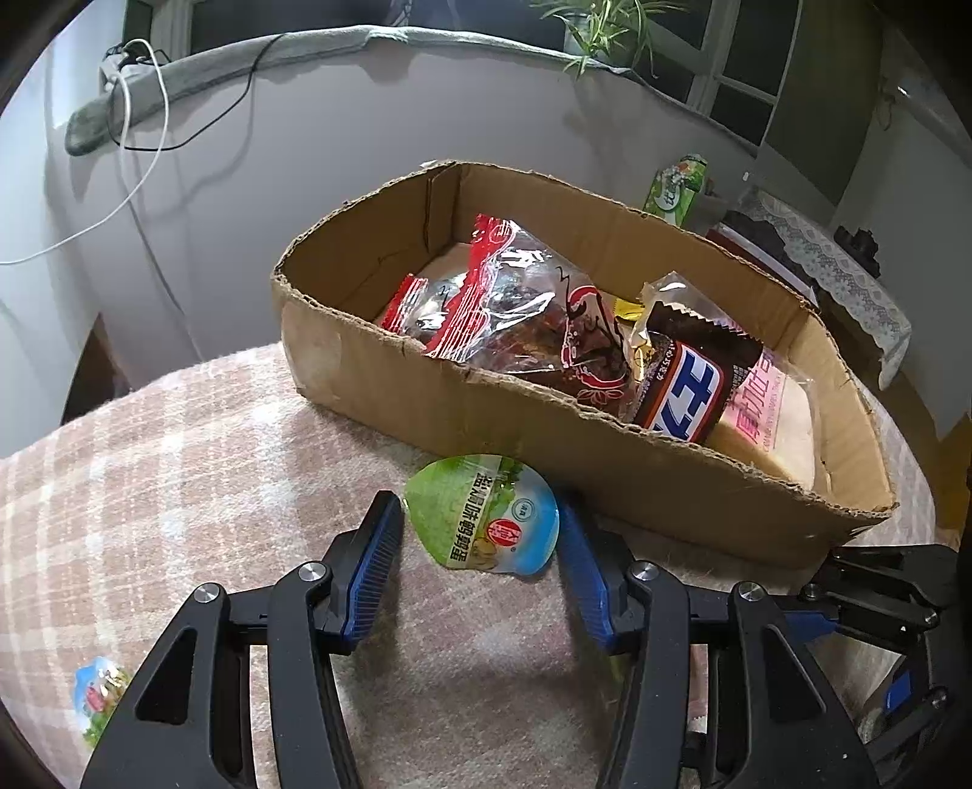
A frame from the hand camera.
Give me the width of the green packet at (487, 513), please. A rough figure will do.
0.05 m

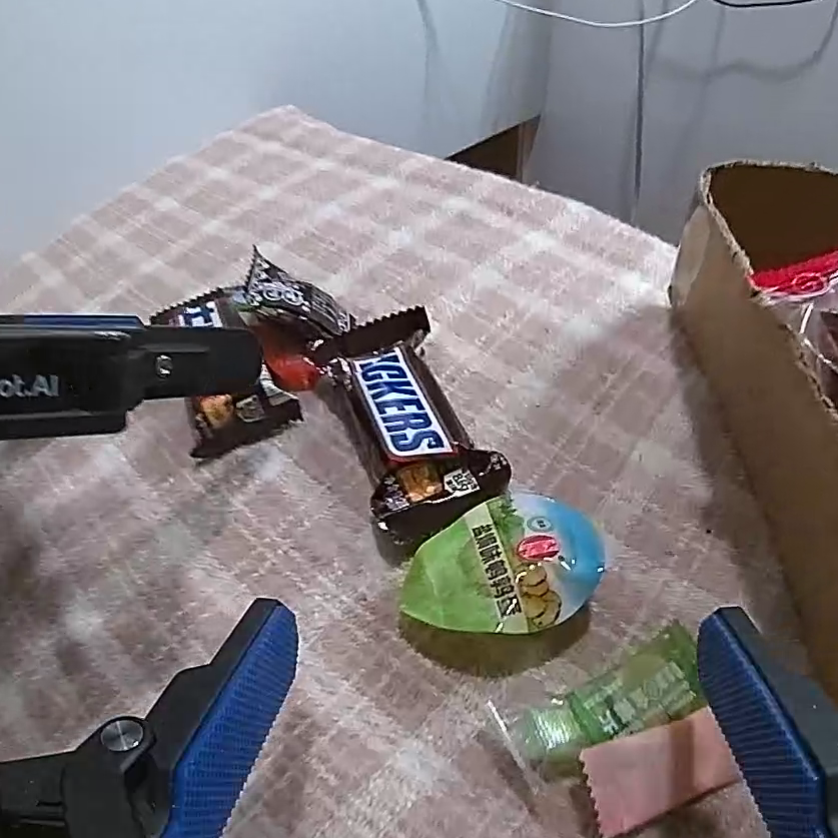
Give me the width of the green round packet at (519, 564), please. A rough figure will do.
0.05 m

